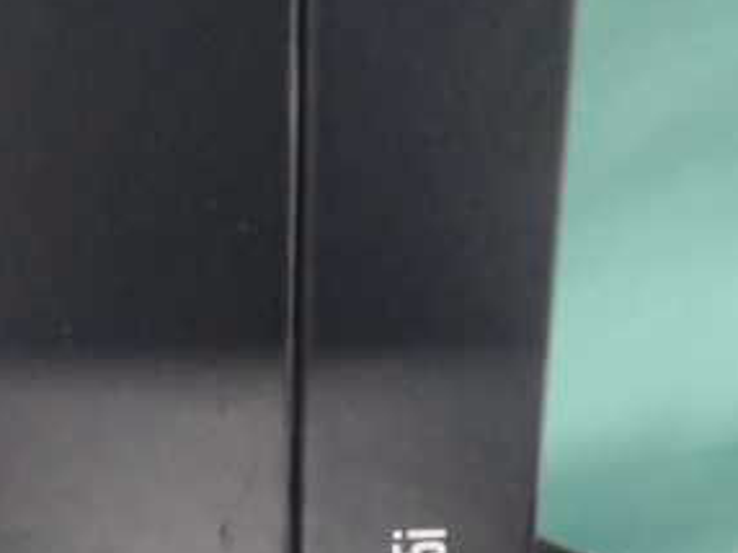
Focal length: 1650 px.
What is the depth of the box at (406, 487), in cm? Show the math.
Physical size ≈ 2.0 cm
Edge pixels: (301, 485), (536, 491)
Size in the image = sqrt((536 - 301)^2 + (491 - 485)^2) = 235 px
Distance = focal length * physical size / size in the image = 1650 * 2.0 / 235 = 14.0 cm
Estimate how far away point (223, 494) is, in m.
0.139
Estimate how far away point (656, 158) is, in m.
0.434
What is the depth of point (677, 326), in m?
0.465
